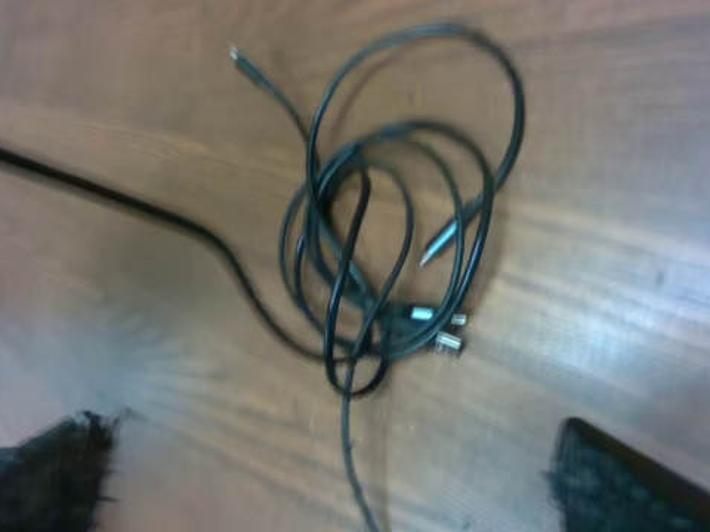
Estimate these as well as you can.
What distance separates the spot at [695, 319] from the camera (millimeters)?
The depth is 202 millimeters.

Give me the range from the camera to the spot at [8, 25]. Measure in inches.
Its depth is about 27.6 inches.

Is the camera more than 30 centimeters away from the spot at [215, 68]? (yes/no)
yes

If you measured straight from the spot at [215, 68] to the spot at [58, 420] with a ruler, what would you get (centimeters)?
About 37.0 centimeters.

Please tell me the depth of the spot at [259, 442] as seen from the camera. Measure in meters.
It's roughly 0.318 meters from the lens.

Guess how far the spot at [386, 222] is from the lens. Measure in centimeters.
Approximately 29.2 centimeters.

